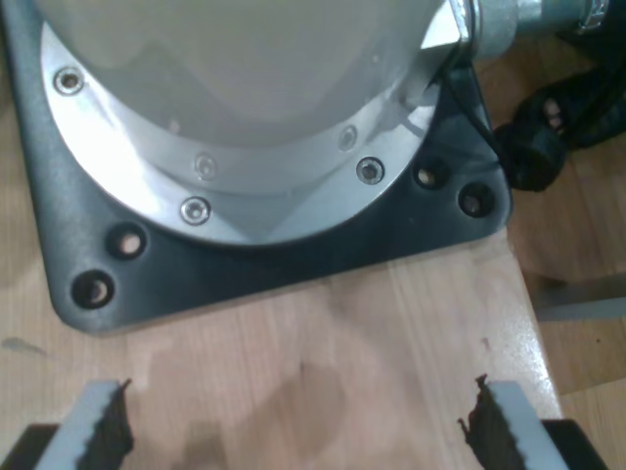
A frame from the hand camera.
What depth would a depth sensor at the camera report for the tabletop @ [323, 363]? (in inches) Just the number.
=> 7.4
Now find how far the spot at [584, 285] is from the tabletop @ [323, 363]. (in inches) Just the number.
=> 37.7
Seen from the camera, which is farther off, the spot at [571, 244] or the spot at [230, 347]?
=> spot at [571, 244]
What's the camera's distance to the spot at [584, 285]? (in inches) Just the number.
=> 40.4
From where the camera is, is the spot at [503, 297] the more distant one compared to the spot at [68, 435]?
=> yep
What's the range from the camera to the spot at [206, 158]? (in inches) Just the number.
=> 6.1
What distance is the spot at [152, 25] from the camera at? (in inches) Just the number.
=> 3.8
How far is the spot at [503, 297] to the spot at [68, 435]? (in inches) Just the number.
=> 5.4
